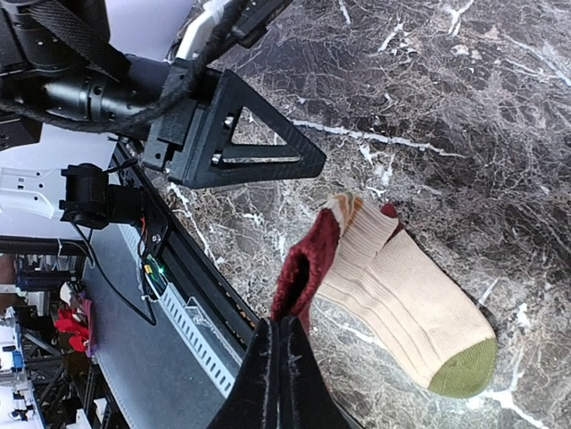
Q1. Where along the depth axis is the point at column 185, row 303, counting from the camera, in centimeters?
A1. 39.6 cm

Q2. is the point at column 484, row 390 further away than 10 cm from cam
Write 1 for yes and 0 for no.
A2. 1

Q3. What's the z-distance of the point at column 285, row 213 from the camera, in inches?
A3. 12.1 in

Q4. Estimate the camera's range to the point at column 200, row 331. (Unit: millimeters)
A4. 371 mm

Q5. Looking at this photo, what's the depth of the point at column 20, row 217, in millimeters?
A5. 508 mm

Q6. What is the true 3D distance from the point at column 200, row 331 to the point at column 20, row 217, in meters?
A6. 0.504 m

